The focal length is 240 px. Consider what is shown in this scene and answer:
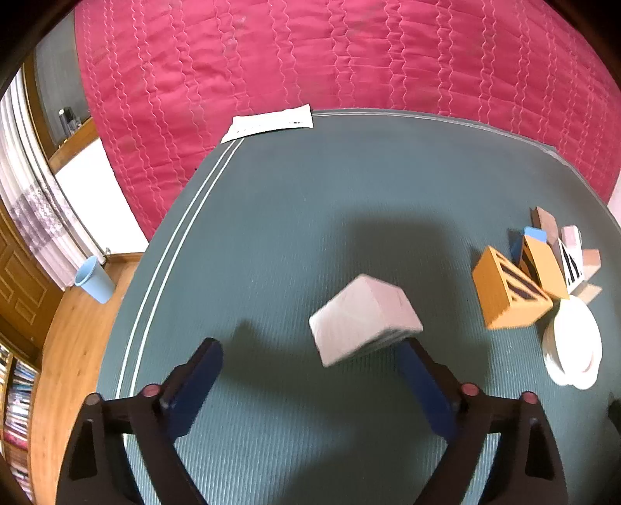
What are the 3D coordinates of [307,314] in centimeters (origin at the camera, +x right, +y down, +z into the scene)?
(-0.3, 2.4, 13.8)

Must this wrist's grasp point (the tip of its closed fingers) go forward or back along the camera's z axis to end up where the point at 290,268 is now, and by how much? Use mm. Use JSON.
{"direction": "forward", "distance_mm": 29}

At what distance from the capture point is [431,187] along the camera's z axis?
202mm

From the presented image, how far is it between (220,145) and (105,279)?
4.605 ft

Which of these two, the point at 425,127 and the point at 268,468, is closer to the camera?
the point at 268,468

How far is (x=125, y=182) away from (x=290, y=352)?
0.708 metres

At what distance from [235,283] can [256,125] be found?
0.310 metres

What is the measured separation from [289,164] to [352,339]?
0.699ft

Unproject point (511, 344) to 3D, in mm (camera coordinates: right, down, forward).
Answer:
(124, 45, 106)

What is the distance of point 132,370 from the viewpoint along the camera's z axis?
0.395ft

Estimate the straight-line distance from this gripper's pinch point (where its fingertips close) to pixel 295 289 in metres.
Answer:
0.032

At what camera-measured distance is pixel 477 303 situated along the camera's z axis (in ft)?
0.417

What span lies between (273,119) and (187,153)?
24.3 centimetres

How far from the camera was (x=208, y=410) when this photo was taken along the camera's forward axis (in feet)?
0.349

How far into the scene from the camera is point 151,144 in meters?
0.419

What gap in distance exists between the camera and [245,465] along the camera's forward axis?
88 mm

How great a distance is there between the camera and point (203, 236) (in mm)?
191

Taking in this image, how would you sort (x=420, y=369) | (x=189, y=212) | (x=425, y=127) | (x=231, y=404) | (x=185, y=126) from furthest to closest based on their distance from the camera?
(x=185, y=126)
(x=425, y=127)
(x=189, y=212)
(x=231, y=404)
(x=420, y=369)

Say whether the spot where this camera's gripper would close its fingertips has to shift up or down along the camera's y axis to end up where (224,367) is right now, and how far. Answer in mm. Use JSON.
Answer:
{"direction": "down", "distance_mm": 19}

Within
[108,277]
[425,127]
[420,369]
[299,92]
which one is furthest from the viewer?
[108,277]

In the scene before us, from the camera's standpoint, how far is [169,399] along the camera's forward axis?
62mm

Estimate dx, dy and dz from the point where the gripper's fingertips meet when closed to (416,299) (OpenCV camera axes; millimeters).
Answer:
(64, -19, 5)

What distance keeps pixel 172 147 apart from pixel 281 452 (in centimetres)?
59.4

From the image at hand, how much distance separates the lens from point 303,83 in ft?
1.118

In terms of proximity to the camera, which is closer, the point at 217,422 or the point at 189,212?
the point at 217,422

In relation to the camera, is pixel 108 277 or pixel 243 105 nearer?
pixel 243 105

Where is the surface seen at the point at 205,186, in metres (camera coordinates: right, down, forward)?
(-0.122, -0.099, 0.242)
